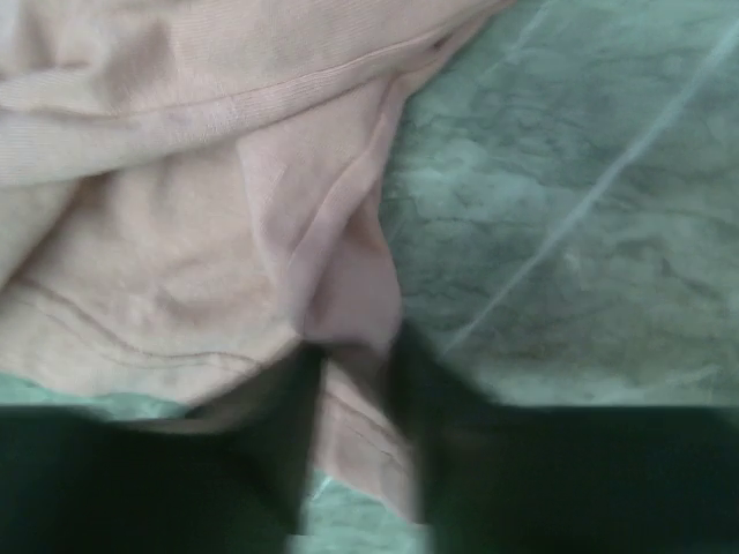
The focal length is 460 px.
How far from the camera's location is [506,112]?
0.127 meters

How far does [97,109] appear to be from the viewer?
0.105 metres

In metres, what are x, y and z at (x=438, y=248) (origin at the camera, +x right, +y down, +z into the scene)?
(0.019, -0.008, 0.145)

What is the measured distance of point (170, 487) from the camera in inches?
1.63

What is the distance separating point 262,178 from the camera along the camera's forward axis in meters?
0.116

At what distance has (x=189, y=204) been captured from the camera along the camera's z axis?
0.131 m

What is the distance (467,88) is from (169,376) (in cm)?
13.6

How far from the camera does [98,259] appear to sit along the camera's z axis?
0.453ft

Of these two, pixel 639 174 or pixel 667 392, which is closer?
pixel 639 174

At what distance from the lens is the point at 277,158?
11.4 cm

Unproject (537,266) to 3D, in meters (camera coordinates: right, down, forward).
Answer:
(0.052, -0.003, 0.147)

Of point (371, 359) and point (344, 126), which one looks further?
point (371, 359)

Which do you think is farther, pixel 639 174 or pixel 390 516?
pixel 390 516

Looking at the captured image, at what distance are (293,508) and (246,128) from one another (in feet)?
0.278

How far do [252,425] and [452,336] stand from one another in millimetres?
104

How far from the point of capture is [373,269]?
132mm

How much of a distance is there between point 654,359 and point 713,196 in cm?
6.0
